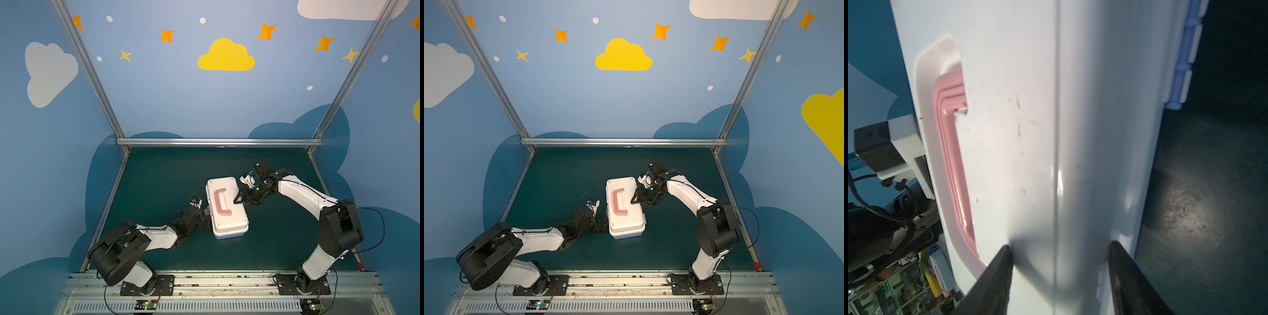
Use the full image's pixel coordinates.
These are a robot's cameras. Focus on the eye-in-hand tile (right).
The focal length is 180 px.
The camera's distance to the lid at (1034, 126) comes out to 60 millimetres.
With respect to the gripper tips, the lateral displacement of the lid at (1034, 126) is 6 millimetres left.
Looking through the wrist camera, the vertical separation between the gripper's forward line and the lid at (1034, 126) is 68 millimetres up.
